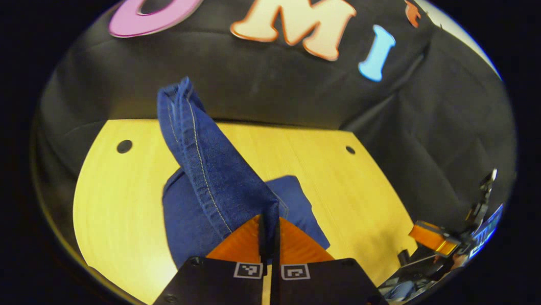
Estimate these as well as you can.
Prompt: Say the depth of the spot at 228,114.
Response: 20.1 in

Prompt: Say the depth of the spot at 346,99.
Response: 22.7 in

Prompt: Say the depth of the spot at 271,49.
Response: 13.6 in

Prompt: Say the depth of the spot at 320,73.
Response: 17.6 in

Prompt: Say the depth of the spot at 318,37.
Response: 13.0 in

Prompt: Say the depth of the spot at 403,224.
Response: 15.8 in

